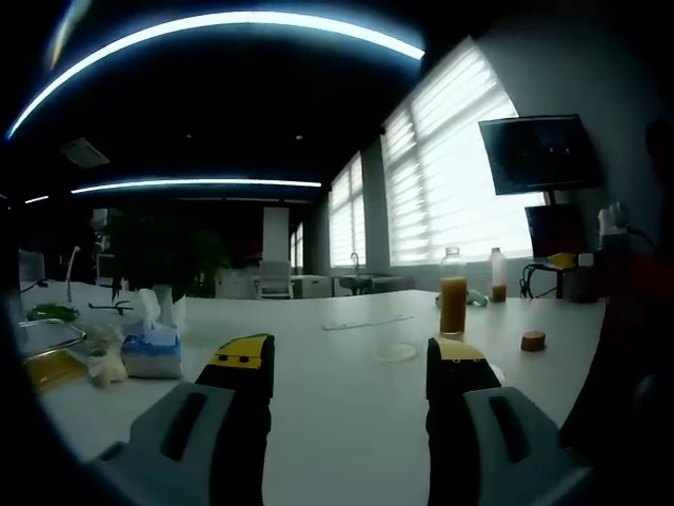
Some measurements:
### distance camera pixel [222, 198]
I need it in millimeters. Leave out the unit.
4615

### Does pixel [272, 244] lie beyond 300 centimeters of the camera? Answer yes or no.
yes

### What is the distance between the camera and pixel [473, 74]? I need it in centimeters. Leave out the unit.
119.6

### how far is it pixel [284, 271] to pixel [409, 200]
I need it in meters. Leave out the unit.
1.859

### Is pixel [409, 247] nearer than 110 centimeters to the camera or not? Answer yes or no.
no

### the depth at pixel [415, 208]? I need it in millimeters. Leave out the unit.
2061

